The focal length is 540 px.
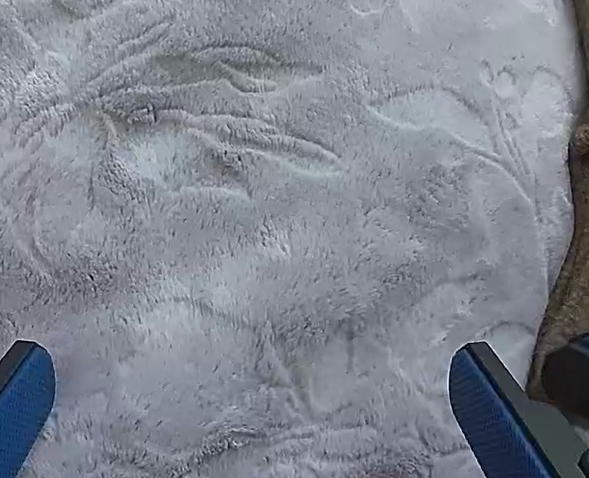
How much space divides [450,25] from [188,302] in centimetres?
12.7

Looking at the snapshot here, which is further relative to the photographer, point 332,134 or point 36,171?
point 332,134

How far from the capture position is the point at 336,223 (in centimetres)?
14.6

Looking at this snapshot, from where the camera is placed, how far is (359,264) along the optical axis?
145 mm

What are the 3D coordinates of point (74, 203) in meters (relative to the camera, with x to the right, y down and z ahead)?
(-0.055, -0.008, 0.128)

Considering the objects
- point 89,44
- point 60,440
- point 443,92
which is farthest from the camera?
point 443,92

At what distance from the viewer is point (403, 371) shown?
0.143 m

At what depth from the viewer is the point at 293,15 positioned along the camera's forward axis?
0.156m

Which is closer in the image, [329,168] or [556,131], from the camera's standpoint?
[329,168]

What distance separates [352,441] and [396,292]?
0.138 ft

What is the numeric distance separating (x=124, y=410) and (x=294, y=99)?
9.6cm

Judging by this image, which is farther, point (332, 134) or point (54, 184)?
point (332, 134)

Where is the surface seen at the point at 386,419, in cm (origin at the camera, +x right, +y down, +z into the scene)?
(2.5, 4.8, 13.9)

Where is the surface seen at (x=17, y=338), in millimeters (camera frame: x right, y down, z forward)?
(-66, 25, 117)

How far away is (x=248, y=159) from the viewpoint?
0.472 feet

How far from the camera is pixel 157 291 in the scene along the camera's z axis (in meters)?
0.129

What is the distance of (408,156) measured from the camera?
0.157 meters

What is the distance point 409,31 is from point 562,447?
0.444ft

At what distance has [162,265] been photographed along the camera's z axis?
0.431 feet

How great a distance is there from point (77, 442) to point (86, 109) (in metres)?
0.086

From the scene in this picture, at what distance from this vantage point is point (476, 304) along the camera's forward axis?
0.508 ft

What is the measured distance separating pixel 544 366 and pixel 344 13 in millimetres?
128

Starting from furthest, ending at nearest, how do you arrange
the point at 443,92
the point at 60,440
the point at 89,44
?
the point at 443,92, the point at 89,44, the point at 60,440
